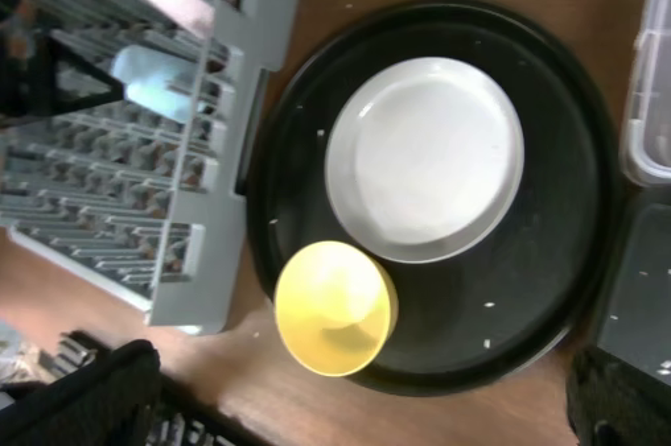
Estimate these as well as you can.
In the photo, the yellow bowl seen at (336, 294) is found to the left of the gripper.
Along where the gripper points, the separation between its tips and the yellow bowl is twenty-nine centimetres.
